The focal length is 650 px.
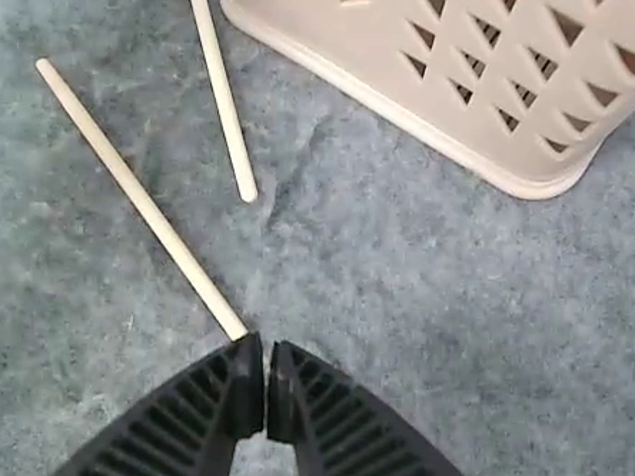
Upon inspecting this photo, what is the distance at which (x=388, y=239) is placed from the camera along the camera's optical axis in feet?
0.70

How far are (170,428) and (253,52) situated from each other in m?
0.16

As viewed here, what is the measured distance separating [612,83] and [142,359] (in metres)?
0.15

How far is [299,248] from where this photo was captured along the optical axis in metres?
0.21

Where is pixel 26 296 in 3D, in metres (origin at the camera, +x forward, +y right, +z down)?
(0.211, -0.096, 0.019)

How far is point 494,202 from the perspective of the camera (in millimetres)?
215

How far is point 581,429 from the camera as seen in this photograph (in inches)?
7.76

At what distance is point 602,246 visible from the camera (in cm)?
21.0

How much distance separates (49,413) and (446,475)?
0.492 ft

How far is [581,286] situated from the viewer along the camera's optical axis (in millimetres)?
207

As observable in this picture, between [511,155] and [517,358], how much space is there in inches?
2.47

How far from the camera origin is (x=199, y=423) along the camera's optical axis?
0.11m

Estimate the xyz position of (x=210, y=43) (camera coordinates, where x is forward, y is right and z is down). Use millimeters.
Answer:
(228, -37, -68)

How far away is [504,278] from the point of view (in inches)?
8.22

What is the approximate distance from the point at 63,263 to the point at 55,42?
8.4 cm

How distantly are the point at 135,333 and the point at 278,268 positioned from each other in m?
0.05

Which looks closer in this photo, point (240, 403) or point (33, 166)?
point (240, 403)

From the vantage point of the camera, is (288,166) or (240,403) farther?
(288,166)

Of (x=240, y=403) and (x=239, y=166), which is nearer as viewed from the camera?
(x=240, y=403)

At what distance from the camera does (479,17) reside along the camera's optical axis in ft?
0.52

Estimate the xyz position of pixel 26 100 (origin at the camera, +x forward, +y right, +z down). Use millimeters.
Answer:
(230, -104, -49)
